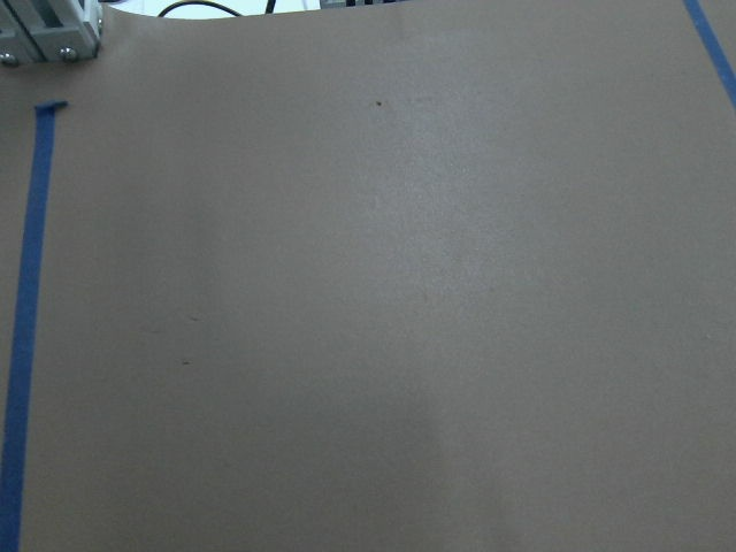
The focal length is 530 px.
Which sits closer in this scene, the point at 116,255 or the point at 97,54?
the point at 116,255

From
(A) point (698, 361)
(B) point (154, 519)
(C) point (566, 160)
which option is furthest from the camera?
(C) point (566, 160)

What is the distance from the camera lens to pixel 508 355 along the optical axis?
254 millimetres

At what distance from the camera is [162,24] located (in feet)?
1.068

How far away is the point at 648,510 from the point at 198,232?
0.246 meters

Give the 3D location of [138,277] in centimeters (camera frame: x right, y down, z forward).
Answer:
(-11.4, 0.2, 26.2)

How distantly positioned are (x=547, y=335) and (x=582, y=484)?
68 millimetres

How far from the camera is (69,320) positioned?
0.831ft

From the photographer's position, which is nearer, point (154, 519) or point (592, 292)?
point (154, 519)

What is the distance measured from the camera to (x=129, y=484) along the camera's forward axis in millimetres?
227

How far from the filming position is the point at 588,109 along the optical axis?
1.023 ft

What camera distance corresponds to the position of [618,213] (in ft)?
0.938

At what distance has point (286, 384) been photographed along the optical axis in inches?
9.64

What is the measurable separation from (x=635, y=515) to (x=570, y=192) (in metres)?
0.161

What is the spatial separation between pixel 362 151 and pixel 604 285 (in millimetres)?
146

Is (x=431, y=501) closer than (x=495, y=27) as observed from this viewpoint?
Yes

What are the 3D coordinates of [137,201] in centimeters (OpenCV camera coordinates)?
(-12.1, -3.8, 27.8)

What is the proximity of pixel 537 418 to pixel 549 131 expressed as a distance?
16.2 centimetres

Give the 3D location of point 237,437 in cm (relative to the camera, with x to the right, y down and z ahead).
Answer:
(-5.8, 7.2, 23.5)

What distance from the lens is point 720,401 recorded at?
0.249 m

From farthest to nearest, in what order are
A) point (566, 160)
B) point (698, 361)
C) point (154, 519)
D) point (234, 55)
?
point (234, 55) > point (566, 160) > point (698, 361) > point (154, 519)

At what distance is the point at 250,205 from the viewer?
0.919ft

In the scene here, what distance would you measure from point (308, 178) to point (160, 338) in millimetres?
111
